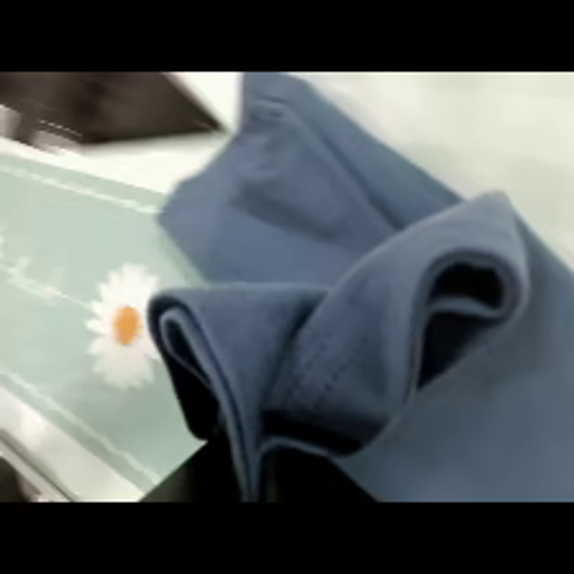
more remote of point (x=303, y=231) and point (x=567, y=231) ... point (x=303, y=231)
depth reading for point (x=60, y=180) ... 0.659 m
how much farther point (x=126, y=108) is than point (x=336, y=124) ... 0.160 m
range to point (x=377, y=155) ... 0.415 m
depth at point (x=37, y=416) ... 0.654 m
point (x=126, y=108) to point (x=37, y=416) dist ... 0.345 m
